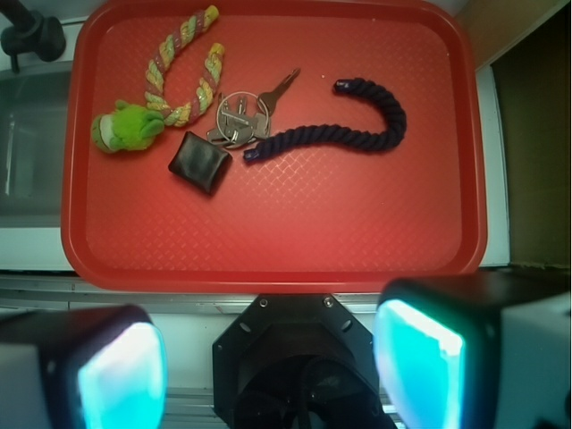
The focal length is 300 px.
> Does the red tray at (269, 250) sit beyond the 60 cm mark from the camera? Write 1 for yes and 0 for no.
0
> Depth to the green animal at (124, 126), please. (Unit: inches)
10.3
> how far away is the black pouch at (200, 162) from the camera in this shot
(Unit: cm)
26.8
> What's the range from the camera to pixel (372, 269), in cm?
28.5
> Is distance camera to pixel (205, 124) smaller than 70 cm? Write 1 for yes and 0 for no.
1
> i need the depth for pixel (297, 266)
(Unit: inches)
11.2
